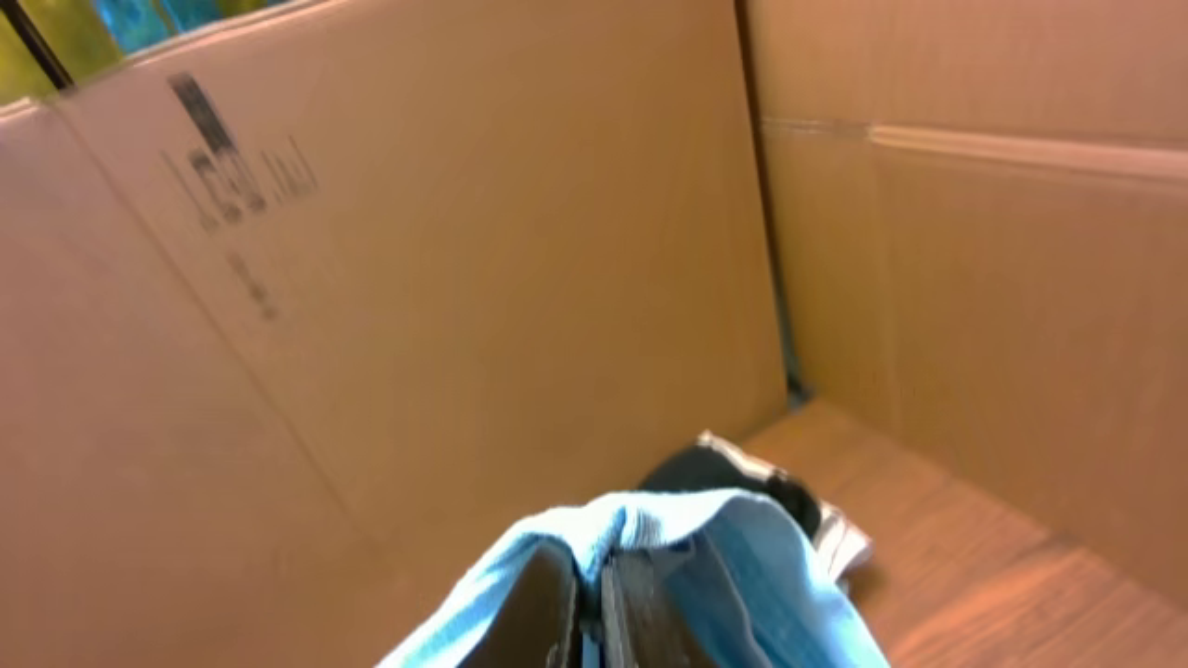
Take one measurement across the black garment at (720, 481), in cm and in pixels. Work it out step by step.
Physical span ≈ 20.1 cm
Edge pixels: (659, 463), (819, 511)
Apparent span = √((819 - 659)² + (511 - 463)²) = 167 px
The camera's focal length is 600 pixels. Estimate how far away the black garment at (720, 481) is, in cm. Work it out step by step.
Distance = focal length × physical span / apparent span = 600 × 20.1 / 167 = 72.2 cm
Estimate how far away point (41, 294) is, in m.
0.53
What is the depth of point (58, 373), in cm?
55.5
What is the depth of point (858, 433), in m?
0.90
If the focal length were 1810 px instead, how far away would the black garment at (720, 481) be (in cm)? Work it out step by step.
Distance = focal length × physical span / apparent span = 1810 × 20.1 / 167 = 217.9 cm
